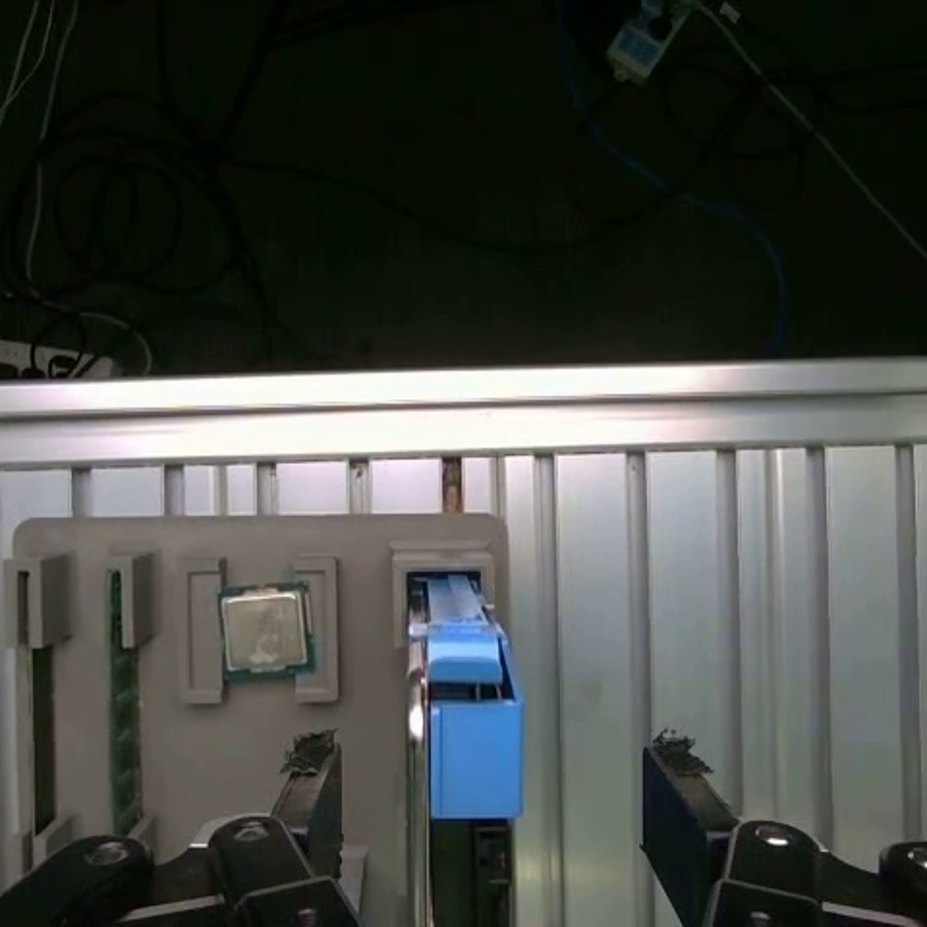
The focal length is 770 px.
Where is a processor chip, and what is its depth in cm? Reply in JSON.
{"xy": [265, 628], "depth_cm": 30.8}
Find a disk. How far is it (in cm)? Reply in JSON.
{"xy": [470, 744], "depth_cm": 17.1}
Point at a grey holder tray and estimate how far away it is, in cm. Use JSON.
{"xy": [205, 562], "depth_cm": 31.0}
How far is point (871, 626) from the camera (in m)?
0.332
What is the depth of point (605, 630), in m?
0.330
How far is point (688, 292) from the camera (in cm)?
115.5
